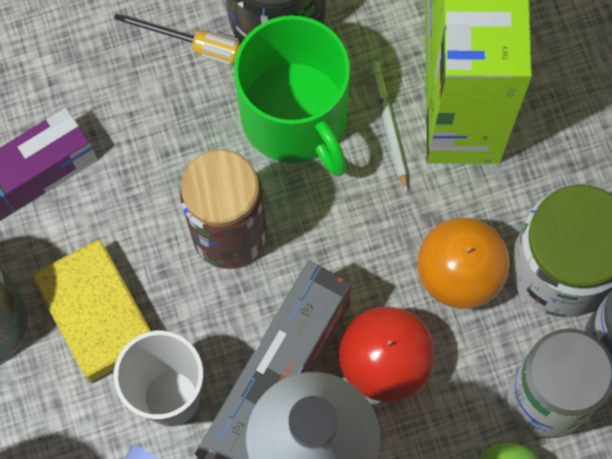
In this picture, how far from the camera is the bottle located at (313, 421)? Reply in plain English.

Seen from the camera, the bottle located at (313, 421) lies at a depth of 0.92 m.

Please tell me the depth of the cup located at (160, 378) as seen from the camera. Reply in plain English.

The camera sees the cup located at (160, 378) at a depth of 1.24 m.

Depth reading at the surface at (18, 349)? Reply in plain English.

The camera sees the surface at (18, 349) at a depth of 1.25 m.

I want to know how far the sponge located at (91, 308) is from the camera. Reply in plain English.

Looking through the camera, the sponge located at (91, 308) is about 1.23 m away.

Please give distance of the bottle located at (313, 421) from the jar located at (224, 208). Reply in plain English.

The segment joining the bottle located at (313, 421) and the jar located at (224, 208) has a length of 0.26 m.

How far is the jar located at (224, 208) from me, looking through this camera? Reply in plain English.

The camera's distance to the jar located at (224, 208) comes out to 1.14 m.

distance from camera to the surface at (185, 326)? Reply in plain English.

The camera's distance to the surface at (185, 326) comes out to 1.26 m.

